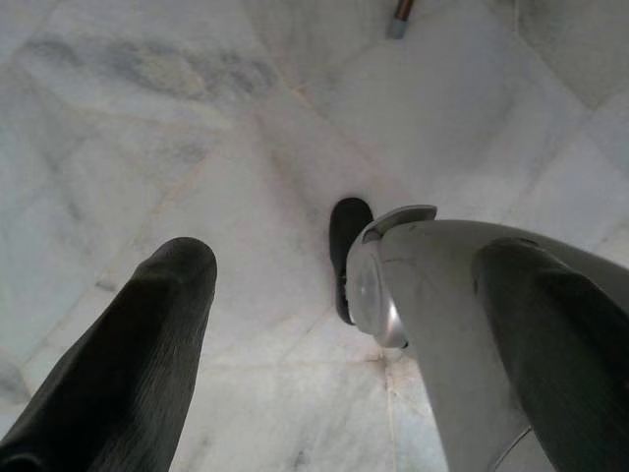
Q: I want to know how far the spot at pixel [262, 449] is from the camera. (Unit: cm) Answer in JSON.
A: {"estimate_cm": 61}
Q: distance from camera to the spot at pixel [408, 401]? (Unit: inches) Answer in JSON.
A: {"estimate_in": 24}
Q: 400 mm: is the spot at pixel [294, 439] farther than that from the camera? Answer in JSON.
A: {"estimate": true}
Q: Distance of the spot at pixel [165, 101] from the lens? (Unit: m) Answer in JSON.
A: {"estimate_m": 0.57}
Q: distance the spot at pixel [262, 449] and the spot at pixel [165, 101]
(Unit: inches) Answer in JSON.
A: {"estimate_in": 21}
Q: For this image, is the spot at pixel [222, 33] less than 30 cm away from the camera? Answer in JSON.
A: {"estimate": false}
